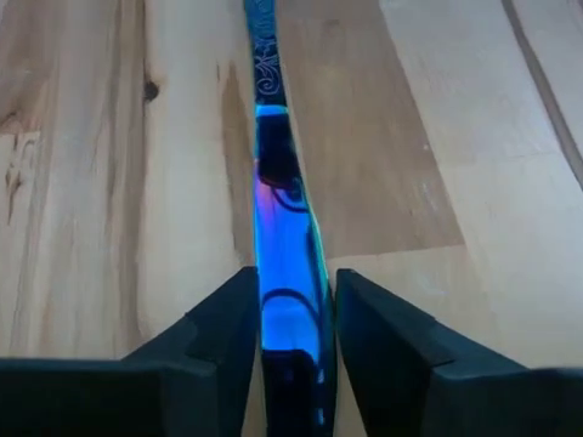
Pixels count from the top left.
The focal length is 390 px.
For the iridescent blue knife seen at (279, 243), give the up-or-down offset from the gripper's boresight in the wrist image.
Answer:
Approximately 13 mm up.
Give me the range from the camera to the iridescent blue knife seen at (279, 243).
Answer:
Close to 108 mm.
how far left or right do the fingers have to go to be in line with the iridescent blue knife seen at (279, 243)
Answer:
Looks like 4 mm left.
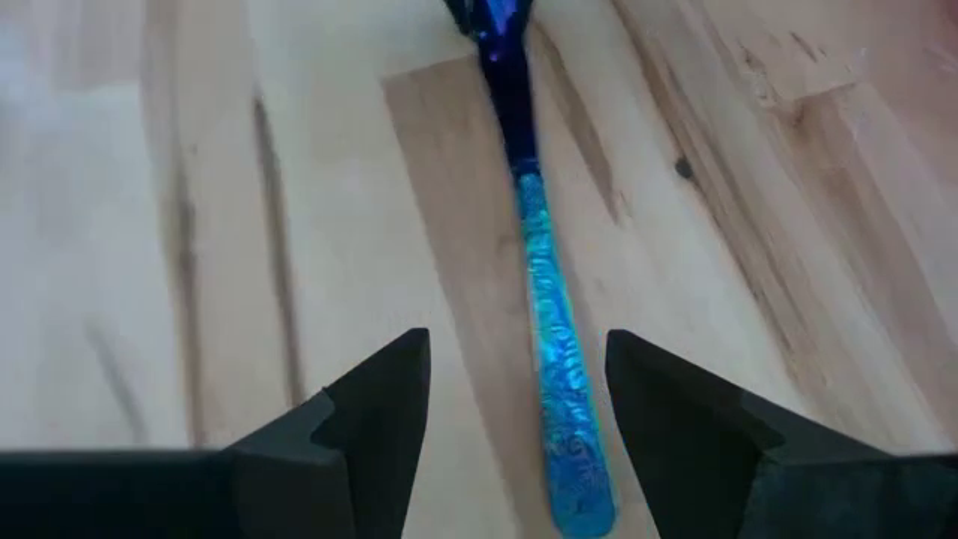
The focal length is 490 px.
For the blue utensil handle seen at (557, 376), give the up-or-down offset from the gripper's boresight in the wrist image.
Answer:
Approximately 26 mm down.
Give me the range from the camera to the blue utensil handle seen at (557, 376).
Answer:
Close to 146 mm.
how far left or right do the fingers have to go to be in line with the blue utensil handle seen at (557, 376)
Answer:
Looks like 14 mm right.
